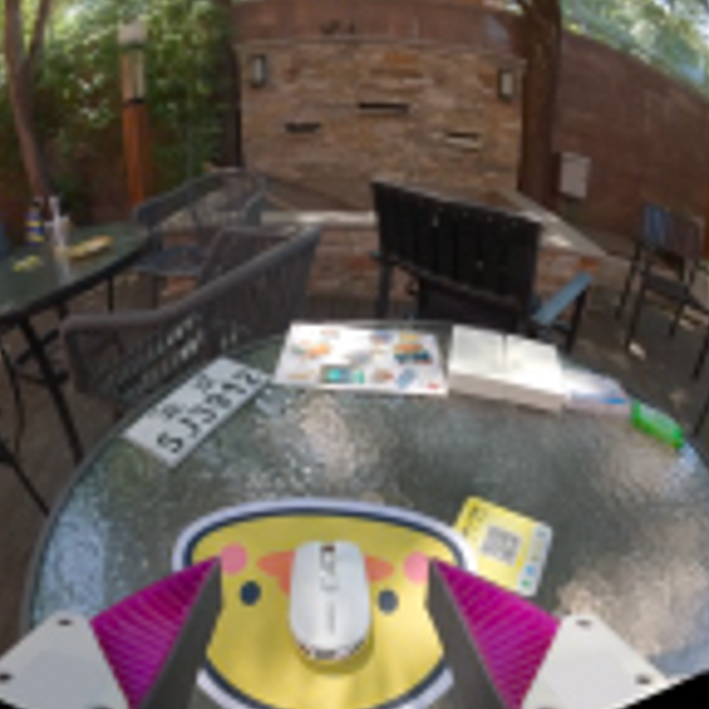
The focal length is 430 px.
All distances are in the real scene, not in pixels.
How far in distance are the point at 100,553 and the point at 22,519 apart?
1.171 m

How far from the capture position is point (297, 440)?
1.422 ft

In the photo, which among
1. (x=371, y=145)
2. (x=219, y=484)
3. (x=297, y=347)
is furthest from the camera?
(x=371, y=145)

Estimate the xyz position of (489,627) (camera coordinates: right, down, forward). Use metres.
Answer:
(0.041, 0.077, 0.102)

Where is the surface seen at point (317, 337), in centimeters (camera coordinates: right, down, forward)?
(-5.2, -2.5, 61.2)

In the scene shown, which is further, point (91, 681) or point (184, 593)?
point (184, 593)

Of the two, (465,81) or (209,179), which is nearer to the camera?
(209,179)

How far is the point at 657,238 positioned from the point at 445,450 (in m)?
2.634

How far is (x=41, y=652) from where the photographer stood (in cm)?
6.2

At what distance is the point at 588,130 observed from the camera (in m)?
3.505

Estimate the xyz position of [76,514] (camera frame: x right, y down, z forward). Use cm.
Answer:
(-26.3, 14.5, 32.4)

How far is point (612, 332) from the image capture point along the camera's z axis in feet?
7.603

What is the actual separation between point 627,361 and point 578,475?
2.080m

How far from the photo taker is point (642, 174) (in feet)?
11.912

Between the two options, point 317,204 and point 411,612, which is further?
point 317,204

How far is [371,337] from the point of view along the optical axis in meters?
0.617

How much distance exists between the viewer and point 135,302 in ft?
7.916

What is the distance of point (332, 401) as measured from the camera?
49.3 cm

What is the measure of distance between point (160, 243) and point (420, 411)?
2.071m

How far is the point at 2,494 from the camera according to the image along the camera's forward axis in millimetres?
1072

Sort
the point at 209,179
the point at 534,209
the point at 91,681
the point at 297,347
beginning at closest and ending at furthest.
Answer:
the point at 91,681
the point at 297,347
the point at 209,179
the point at 534,209

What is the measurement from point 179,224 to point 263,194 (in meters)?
0.699

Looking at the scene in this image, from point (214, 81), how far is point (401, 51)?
164.9cm
